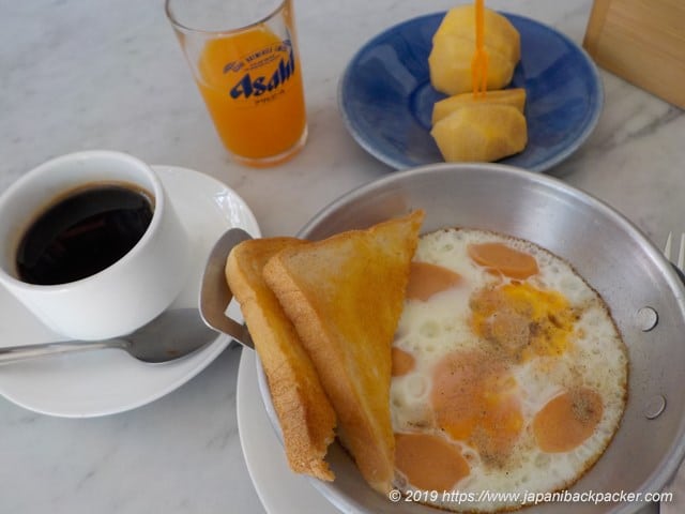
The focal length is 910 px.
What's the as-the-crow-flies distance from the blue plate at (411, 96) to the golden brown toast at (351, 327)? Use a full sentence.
The blue plate at (411, 96) and the golden brown toast at (351, 327) are 18.6 cm apart.
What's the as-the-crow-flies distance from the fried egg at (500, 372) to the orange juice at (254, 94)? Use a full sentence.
The fried egg at (500, 372) and the orange juice at (254, 94) are 19.0 cm apart.
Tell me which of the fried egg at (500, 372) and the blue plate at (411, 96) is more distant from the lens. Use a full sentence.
Measured from the camera, the farther of the fried egg at (500, 372) and the blue plate at (411, 96) is the blue plate.
